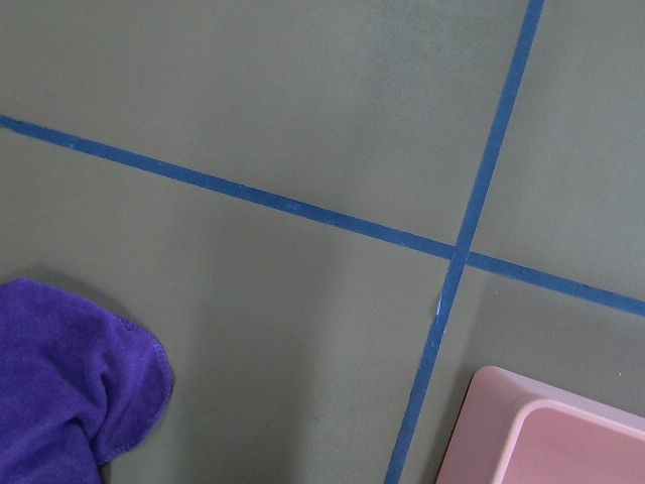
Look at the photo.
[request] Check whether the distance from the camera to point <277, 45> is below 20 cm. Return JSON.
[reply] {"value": false}
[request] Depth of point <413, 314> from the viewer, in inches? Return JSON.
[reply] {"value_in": 12.7}
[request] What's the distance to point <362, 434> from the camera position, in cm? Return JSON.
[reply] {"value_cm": 32.6}
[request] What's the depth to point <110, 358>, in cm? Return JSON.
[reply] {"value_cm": 32.1}
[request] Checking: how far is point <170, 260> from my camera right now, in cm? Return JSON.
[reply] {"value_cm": 33.3}
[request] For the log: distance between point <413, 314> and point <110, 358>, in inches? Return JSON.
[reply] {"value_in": 8.3}
